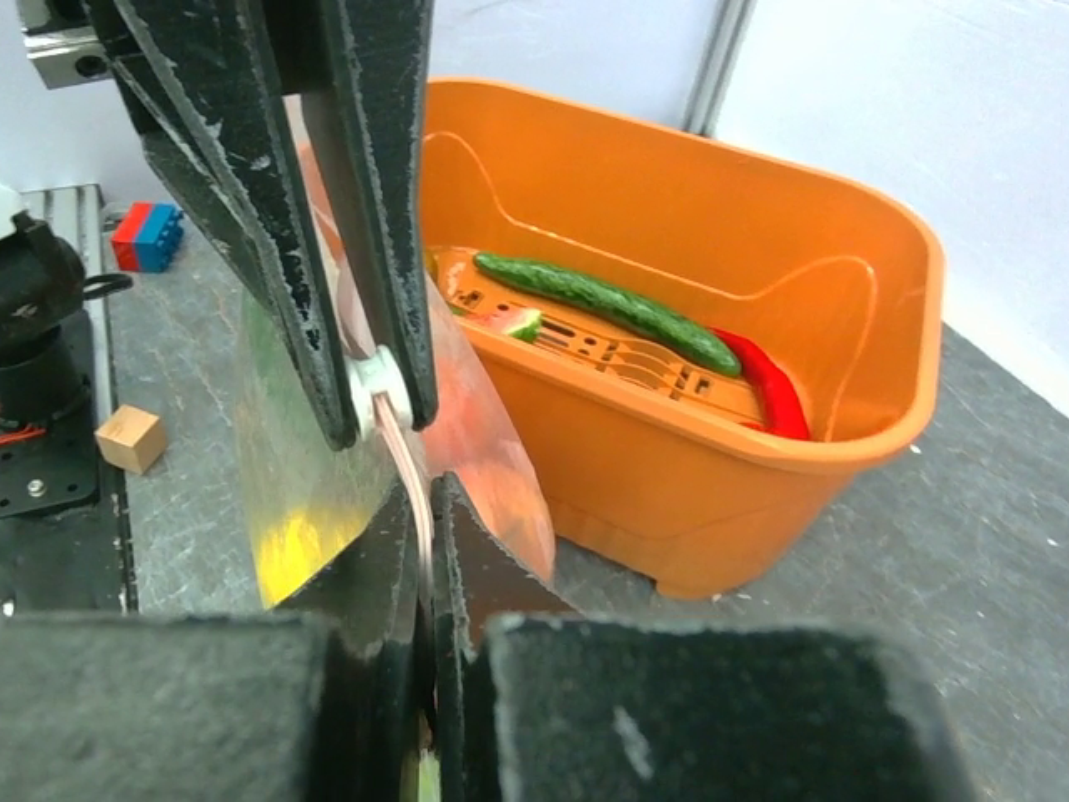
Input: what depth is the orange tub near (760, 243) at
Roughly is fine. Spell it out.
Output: twenty inches
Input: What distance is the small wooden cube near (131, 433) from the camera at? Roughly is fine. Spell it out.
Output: eighteen inches
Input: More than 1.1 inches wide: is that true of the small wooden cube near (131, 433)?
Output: yes
